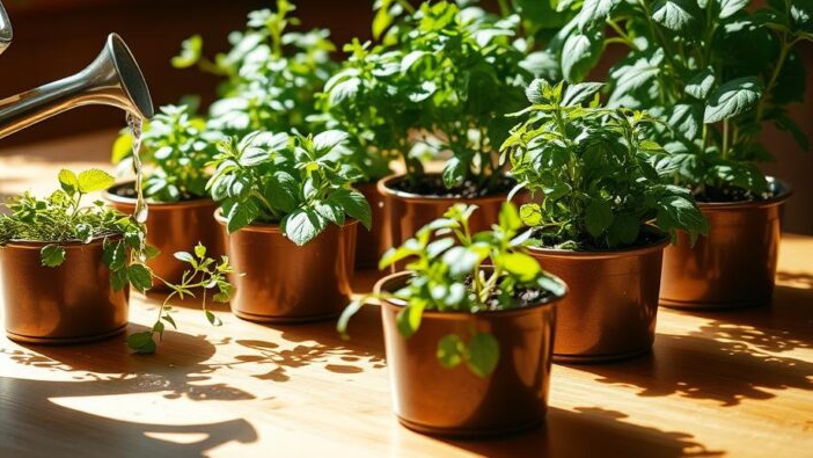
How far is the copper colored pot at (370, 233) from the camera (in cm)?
151.7
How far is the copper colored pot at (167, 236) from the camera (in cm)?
146.2
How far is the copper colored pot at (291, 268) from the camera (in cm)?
139.0
